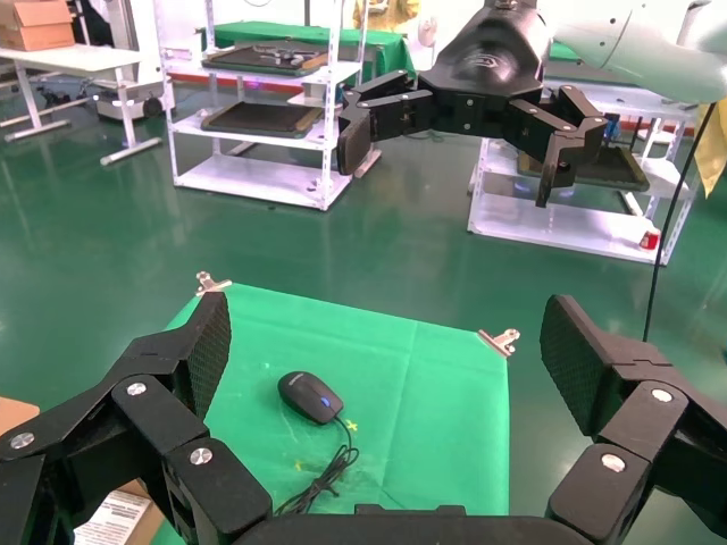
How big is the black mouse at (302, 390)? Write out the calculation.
Physical span ≈ 7.9 cm
Edges: (287, 375), (331, 419)
Span in pixels = sqrt((331 - 287)^2 + (419 - 375)^2) = 62 px
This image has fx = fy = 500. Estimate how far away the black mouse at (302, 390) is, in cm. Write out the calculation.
Distance from the camera = focal length * physical span / span in pixels = 500 * 7.9 / 62 = 63.7 cm
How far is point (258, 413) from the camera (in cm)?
60.4
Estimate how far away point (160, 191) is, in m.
2.438
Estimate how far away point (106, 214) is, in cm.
221.3
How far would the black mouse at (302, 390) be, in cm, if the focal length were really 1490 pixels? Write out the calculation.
Distance from the camera = focal length * physical span / span in pixels = 1490 * 7.9 / 62 = 189.9 cm
